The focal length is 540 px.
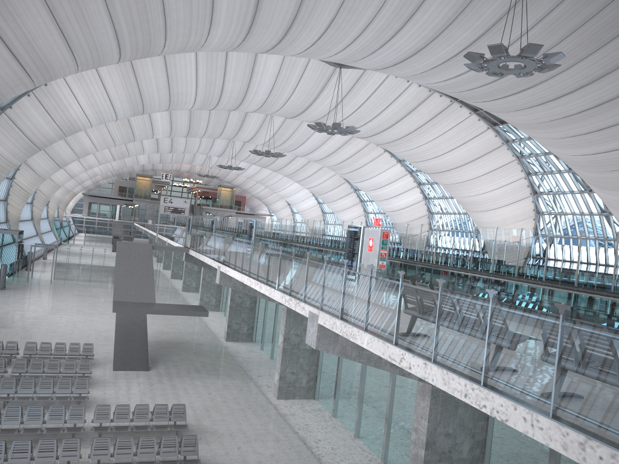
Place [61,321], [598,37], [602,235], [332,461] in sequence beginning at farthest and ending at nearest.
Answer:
1. [61,321]
2. [598,37]
3. [332,461]
4. [602,235]

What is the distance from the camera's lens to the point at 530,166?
159 feet

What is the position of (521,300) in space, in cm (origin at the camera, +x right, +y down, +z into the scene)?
(214, 69, 539)

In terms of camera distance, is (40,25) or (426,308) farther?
(40,25)

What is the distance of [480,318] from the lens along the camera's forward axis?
5960 millimetres

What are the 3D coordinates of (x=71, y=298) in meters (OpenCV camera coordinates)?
(-16.94, 4.76, 38.17)

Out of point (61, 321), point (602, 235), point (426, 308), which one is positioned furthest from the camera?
point (61, 321)

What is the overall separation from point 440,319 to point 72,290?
41.0 meters

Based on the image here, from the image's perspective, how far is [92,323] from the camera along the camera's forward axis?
100ft

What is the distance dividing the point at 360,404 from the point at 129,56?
19.8 meters

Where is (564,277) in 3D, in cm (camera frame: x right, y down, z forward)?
(605, 107, 1273)

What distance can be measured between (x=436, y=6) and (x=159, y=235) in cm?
2940

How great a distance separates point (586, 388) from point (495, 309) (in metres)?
1.32

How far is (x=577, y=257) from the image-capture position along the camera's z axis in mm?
12426

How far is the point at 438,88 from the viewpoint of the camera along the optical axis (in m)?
35.9

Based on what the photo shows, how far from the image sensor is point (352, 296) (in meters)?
9.08

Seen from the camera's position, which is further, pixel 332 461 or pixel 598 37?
pixel 598 37

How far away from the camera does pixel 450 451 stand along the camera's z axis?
11595 millimetres

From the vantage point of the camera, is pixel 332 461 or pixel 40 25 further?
pixel 40 25

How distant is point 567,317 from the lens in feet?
15.9

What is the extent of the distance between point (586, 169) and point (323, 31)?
2330 cm

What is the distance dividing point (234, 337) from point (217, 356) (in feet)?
13.9

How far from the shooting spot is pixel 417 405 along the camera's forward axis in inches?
464
